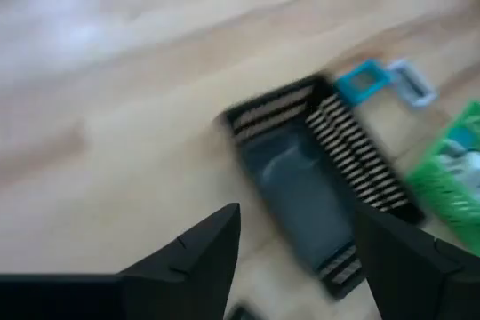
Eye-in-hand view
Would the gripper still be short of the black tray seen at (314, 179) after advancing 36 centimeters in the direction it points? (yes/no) No.
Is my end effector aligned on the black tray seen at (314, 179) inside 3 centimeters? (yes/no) No.
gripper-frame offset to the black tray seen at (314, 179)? 2.9 centimeters to the right, 5.1 centimeters down, 15.3 centimeters forward.
